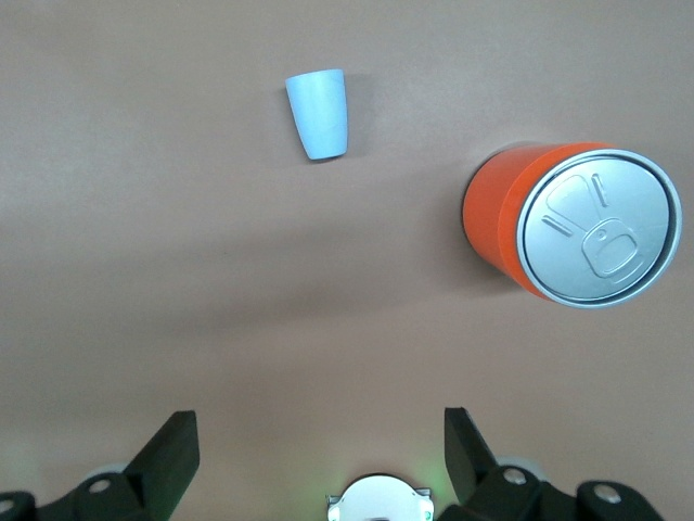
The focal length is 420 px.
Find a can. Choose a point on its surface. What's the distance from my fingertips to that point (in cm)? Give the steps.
Where the fingertips would meet: pixel (322, 415), depth: about 16.4 cm
Can: pixel (577, 219), depth: about 42.1 cm
Ahead = object depth - fingertip depth = 42.1 - 16.4 = 25.7 cm
Right of the fingertips: about 24.1 cm
Down from the fingertips: about -10.3 cm
Straight-line distance = sqrt(ahead^2 + right^2 + down^2) = sqrt(25.7^2 + 24.1^2 + (-10.3)^2) = 36.7 cm
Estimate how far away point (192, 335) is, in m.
0.689
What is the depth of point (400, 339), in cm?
67.9
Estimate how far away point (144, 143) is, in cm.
61.5
